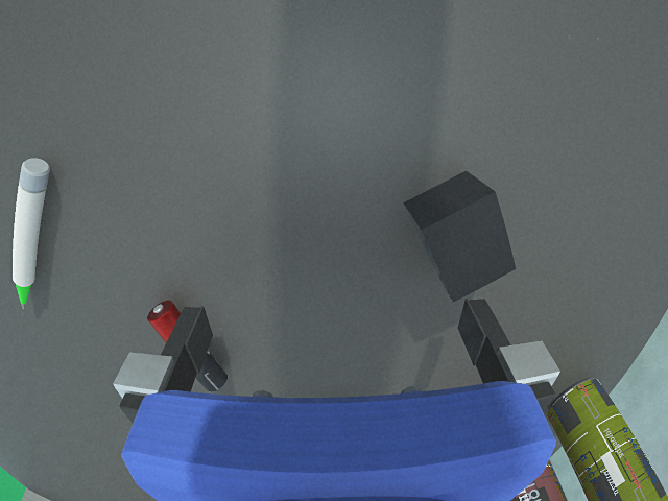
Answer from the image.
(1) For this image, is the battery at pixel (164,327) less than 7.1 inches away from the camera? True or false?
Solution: true
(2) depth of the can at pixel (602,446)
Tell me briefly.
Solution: The camera is 5.7 inches from the can at pixel (602,446).
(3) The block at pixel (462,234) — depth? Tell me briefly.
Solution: Around 4.0 inches.
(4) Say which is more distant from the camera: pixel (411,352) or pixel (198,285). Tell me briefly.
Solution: pixel (411,352)
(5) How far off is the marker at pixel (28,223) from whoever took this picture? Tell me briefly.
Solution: Somewhere near 3.9 inches.
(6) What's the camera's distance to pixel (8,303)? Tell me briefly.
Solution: Close to 5.3 inches.
